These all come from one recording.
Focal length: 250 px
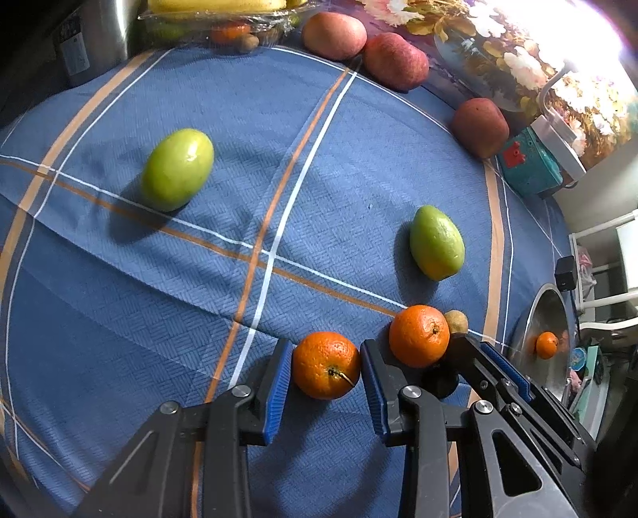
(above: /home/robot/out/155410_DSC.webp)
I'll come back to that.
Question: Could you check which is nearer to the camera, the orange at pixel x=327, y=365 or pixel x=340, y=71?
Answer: The orange at pixel x=327, y=365.

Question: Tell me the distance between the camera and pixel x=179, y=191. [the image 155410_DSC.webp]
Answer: 10.6 cm.

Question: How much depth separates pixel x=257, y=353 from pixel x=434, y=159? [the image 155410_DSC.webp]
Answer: 7.3 cm.

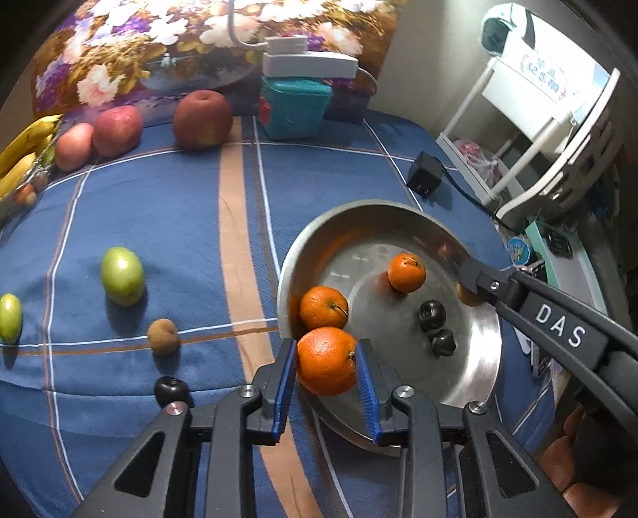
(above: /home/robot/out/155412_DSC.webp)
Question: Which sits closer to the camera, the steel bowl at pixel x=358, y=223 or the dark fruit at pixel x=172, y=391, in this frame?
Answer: The dark fruit.

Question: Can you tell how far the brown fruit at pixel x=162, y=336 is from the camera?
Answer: 13.8 cm.

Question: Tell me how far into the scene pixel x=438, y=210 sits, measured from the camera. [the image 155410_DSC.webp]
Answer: 15.6 cm.

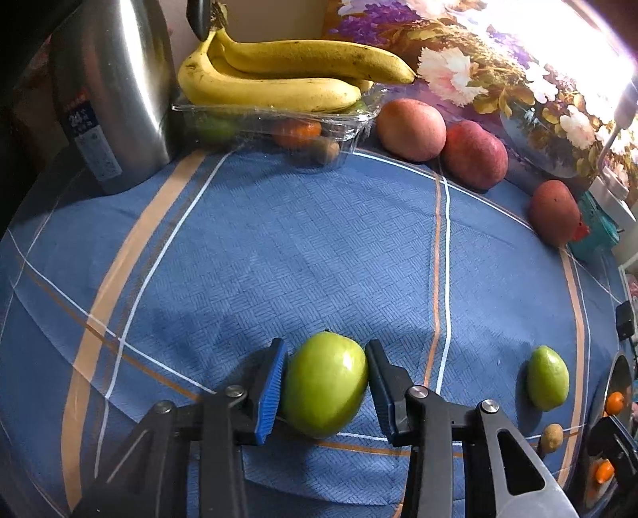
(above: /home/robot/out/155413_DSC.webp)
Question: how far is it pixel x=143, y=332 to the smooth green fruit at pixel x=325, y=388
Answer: 11.6 cm.

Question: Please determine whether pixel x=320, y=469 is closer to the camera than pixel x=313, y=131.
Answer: Yes.

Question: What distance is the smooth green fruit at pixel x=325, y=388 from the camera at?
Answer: 9.2 cm.

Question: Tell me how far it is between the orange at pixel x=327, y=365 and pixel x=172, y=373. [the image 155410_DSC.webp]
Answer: 8.5 cm.

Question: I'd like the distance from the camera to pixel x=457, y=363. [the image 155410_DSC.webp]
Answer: 13.1 cm.

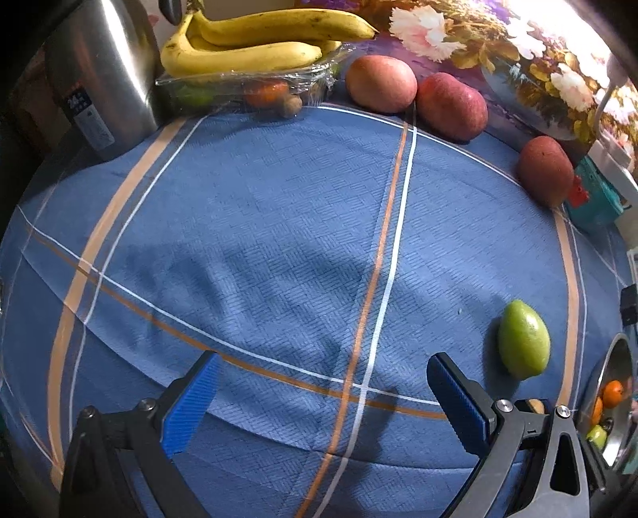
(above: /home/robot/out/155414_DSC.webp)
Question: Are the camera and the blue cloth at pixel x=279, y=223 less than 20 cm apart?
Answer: Yes.

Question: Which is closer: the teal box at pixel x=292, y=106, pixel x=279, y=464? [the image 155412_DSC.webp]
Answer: Pixel x=279, y=464.

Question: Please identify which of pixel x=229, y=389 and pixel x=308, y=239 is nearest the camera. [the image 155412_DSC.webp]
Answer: Pixel x=229, y=389.

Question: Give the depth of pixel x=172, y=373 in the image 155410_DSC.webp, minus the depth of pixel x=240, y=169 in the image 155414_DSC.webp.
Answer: -5.5 cm.

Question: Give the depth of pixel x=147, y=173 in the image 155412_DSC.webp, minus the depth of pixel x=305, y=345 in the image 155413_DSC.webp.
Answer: 9.8 cm.

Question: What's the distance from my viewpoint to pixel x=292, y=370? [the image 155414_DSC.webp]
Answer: 12.4 cm.

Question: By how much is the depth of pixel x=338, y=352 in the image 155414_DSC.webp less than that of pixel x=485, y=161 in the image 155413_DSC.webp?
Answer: 5.3 cm.

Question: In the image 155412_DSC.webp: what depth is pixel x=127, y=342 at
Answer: 14.1 cm.

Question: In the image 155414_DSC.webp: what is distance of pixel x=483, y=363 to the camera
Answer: 13.0 cm.

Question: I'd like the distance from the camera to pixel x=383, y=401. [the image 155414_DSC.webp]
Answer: 12.2 cm.

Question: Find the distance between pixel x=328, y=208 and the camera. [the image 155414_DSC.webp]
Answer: 15.7 cm.

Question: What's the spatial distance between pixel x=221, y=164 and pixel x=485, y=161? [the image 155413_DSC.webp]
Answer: 25.0 cm.

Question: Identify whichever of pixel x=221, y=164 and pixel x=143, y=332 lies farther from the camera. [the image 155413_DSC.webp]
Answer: Pixel x=221, y=164.

